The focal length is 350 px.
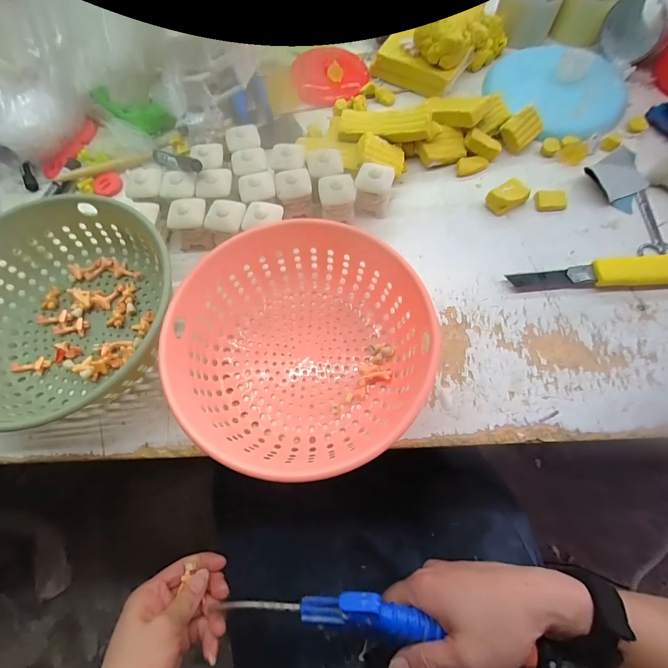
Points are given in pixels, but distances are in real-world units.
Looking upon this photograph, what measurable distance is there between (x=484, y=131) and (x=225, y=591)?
23.92 inches

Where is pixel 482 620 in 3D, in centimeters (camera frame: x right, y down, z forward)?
(10.7, 20.6, 25.3)

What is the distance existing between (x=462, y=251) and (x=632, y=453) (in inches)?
37.85

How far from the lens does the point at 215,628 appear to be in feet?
1.039

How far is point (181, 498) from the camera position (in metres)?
1.059

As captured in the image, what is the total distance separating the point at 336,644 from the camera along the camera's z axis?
41.3cm

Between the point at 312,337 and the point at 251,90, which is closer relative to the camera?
the point at 312,337

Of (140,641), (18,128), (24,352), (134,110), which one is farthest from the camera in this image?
(134,110)

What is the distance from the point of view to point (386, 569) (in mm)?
461

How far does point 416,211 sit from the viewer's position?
1.402 ft

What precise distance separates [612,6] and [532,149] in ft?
0.847

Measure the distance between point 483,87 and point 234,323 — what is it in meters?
0.493

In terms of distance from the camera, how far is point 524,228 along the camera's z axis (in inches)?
16.70

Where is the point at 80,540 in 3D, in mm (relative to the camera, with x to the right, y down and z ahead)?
(-730, 595, 1011)

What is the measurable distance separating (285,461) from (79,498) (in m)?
1.087

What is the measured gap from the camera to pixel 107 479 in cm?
105.6

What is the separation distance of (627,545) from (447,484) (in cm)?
77.7

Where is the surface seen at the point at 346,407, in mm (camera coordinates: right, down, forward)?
(12, 72, 344)

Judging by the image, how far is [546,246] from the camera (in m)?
0.412

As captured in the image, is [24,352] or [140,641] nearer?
[140,641]

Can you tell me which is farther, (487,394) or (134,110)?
(134,110)

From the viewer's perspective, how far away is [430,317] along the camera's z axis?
30.2 centimetres

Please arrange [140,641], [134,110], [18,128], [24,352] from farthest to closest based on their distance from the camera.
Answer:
1. [134,110]
2. [18,128]
3. [24,352]
4. [140,641]
